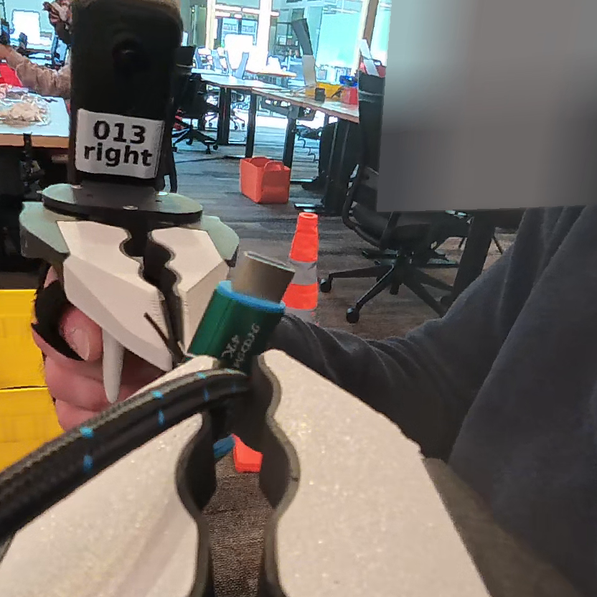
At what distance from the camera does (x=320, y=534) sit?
0.249ft

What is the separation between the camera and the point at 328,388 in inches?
4.39

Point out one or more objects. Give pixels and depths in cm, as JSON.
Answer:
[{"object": "green plug", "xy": [234, 323], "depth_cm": 12.6}]

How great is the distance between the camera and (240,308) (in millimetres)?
125

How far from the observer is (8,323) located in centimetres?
60.0

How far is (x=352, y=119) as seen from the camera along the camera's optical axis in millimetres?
3893

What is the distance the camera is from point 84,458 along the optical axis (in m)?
0.068

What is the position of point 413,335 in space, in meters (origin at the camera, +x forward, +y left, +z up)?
(0.476, -0.089, -0.036)

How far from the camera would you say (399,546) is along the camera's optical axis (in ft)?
0.246

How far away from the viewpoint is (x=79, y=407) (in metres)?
0.260
